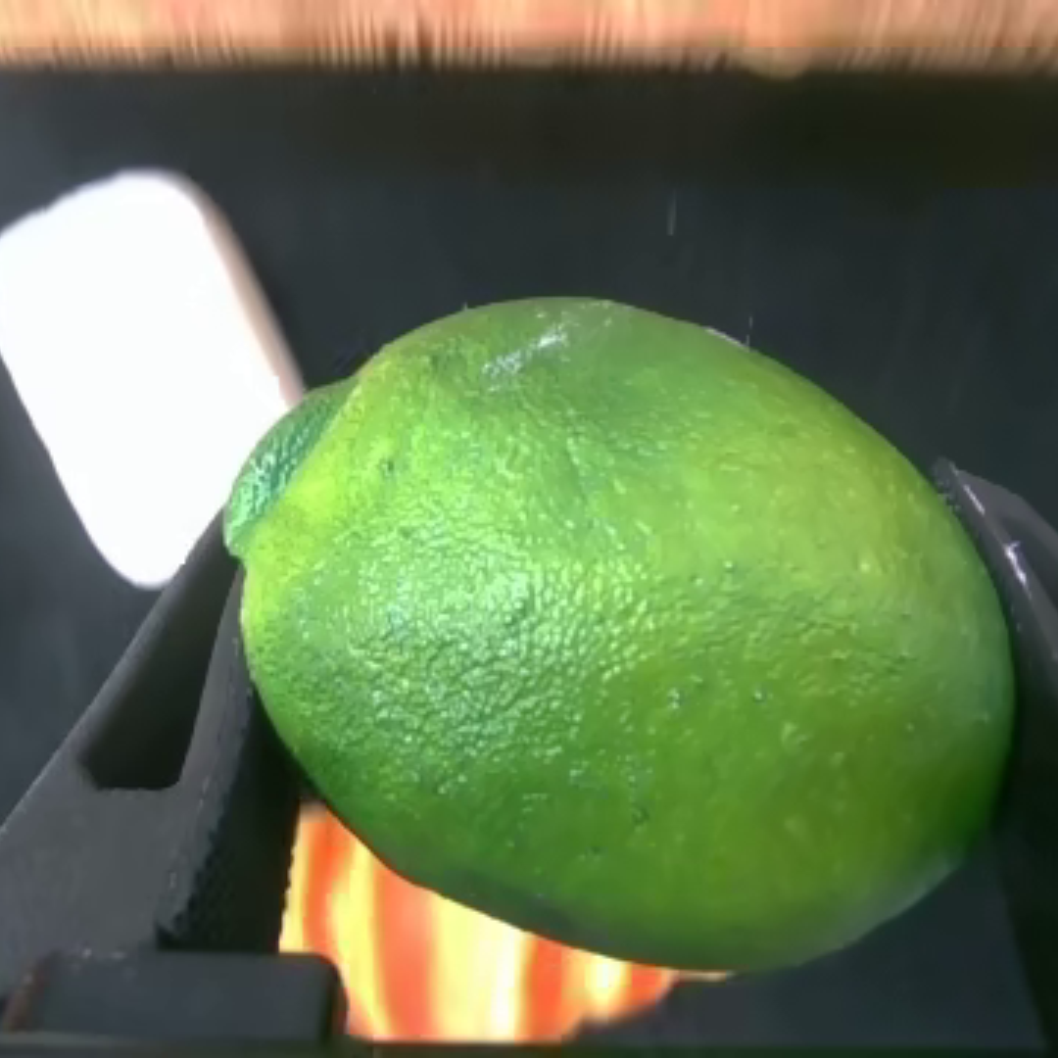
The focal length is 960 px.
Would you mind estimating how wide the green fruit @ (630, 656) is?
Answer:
~82 mm
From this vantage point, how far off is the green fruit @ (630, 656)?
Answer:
~79 mm
